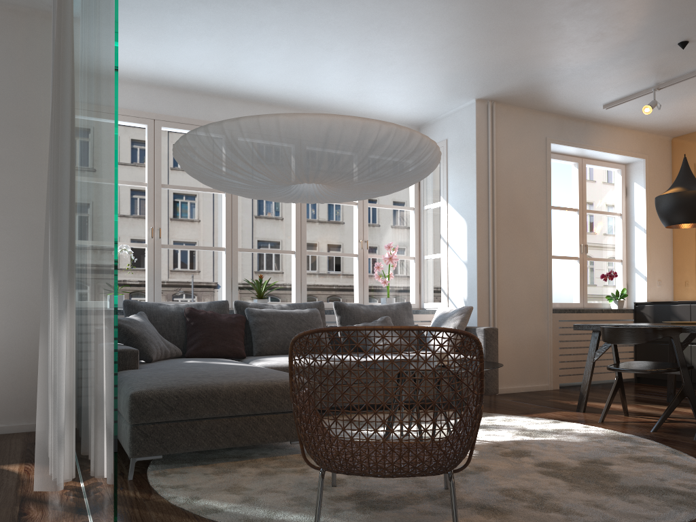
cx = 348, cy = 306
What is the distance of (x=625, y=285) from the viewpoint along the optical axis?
6.90m

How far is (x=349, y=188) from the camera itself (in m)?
3.29

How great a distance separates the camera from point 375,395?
198 centimetres

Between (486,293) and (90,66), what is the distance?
417 cm

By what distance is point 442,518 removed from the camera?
2.20 meters

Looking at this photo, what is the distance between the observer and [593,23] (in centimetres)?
420

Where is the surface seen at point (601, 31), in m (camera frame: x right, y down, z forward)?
(1.82, -1.98, 4.32)

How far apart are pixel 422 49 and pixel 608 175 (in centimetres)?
5091

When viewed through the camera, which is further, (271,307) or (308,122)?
(271,307)

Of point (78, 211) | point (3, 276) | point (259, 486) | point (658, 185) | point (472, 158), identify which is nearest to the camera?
point (259, 486)

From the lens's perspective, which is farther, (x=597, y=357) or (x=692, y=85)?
(x=692, y=85)

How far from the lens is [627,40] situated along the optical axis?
4464mm

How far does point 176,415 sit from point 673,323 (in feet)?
11.9

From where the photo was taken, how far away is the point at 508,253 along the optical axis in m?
5.82

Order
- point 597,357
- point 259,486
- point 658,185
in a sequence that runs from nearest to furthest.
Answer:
point 259,486 < point 597,357 < point 658,185

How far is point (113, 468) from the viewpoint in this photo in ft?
4.97

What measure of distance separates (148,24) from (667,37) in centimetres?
374

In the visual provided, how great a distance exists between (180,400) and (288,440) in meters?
0.61

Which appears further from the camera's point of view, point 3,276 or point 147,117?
point 147,117

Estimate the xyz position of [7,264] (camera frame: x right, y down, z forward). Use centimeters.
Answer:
(-221, -27, 390)

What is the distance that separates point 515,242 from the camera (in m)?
5.86

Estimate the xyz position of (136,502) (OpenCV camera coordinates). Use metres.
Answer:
(-0.85, 0.79, 2.43)

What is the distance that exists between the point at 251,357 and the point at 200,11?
2.45m
